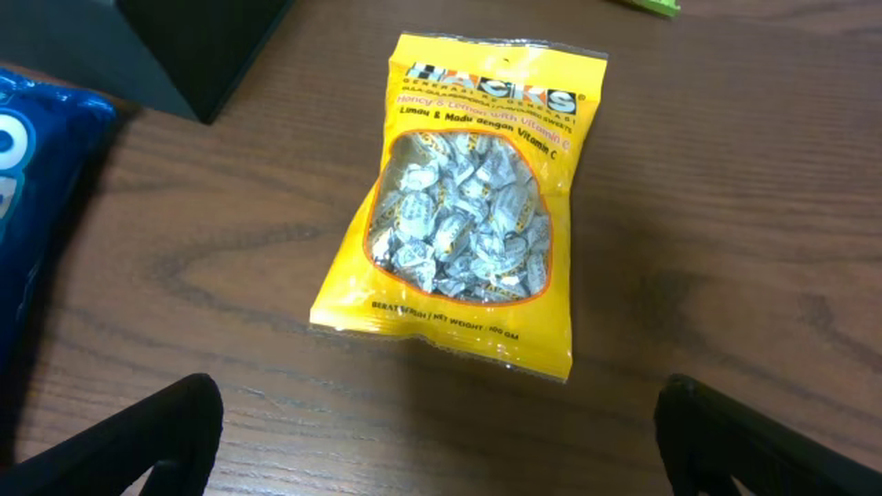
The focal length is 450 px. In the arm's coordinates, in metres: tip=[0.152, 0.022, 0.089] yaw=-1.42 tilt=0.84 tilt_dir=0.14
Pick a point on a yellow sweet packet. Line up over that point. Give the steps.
Yellow sweet packet: at (448, 274)
Spot straight below the gripper: (432, 425)
Error right in the image ≈ 0.006 m
Error up in the image ≈ 0.058 m
Image right, in the arm's axes = (cos(yaw), sin(yaw)) = (cos(-1.42), sin(-1.42)) = (0.150, -0.989)
Image up, in the arm's axes = (-sin(yaw), cos(yaw)) = (0.989, 0.150)
Move = error right × image right + error up × image up = 0.006 × (0.150, -0.989) + 0.058 × (0.989, 0.150) = (0.058, 0.003) m
New position = tip + move = (0.152, 0.022) + (0.058, 0.003) = (0.210, 0.025) m
Length of the move = √(0.058² + 0.003²) = 0.058 m
Lined up before moving (within 0.02 m)? 0.058 ≥ 0.02, so no
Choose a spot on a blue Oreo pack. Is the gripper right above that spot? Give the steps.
Blue Oreo pack: at (57, 117)
Spot straight below the gripper: (432, 425)
Error right in the image ≈ -0.177 m
Error up in the image ≈ 0.129 m
Image right, in the arm's axes = (cos(yaw), sin(yaw)) = (cos(-1.42), sin(-1.42)) = (0.150, -0.989)
Image up, in the arm's axes = (-sin(yaw), cos(yaw)) = (0.989, 0.150)
Move = error right × image right + error up × image up = -0.177 × (0.150, -0.989) + 0.129 × (0.989, 0.150) = (0.101, 0.194) m
New position = tip + move = (0.152, 0.022) + (0.101, 0.194) = (0.253, 0.216) m
Length of the move = √(0.101² + 0.194²) = 0.219 m
Lined up (within 0.02 m)? 0.219 ≥ 0.02, so no
